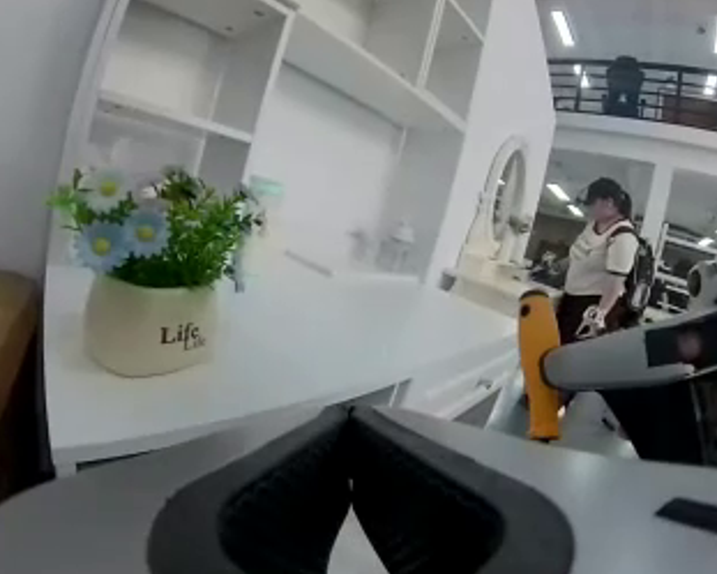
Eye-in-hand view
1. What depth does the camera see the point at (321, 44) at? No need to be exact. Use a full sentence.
The range from the camera to the point at (321, 44) is 63 centimeters.
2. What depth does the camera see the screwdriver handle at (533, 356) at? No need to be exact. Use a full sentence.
The range from the camera to the screwdriver handle at (533, 356) is 21 centimeters.
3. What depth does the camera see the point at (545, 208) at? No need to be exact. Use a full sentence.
The range from the camera to the point at (545, 208) is 434 centimeters.
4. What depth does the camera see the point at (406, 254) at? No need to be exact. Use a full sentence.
The range from the camera to the point at (406, 254) is 116 centimeters.
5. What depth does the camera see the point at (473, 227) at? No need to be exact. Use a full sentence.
The range from the camera to the point at (473, 227) is 183 centimeters.
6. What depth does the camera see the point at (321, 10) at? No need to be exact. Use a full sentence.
The range from the camera to the point at (321, 10) is 76 centimeters.
